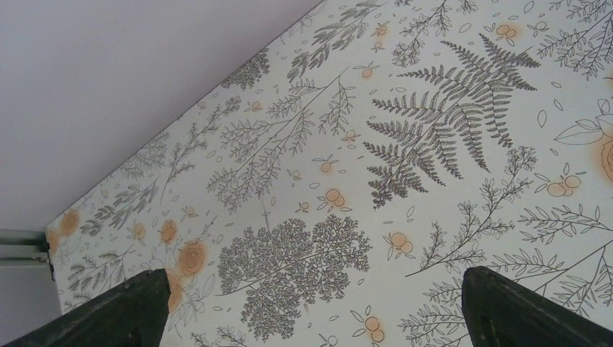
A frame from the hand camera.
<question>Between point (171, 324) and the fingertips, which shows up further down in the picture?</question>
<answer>point (171, 324)</answer>
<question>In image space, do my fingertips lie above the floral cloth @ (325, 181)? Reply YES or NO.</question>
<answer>NO</answer>
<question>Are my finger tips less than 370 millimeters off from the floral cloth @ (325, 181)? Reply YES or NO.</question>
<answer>YES</answer>
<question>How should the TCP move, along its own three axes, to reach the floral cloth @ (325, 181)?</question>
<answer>10 millimeters right; 42 millimeters down; 156 millimeters forward</answer>
